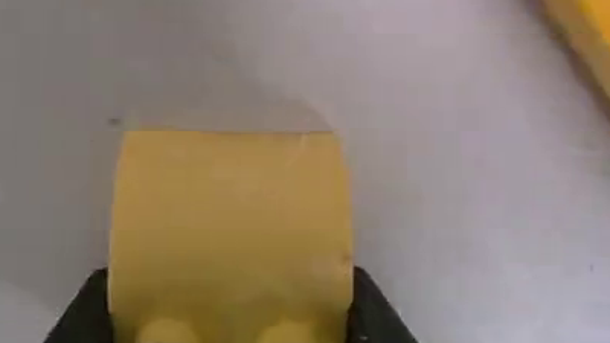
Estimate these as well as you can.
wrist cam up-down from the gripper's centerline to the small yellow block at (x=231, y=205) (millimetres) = 26 up
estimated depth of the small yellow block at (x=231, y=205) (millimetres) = 76
